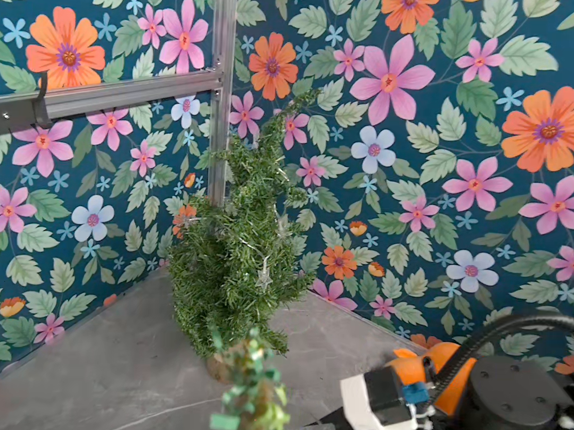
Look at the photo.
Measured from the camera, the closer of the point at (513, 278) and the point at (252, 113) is the point at (513, 278).
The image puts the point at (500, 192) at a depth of 649 mm.
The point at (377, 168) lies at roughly 742 mm from the camera.
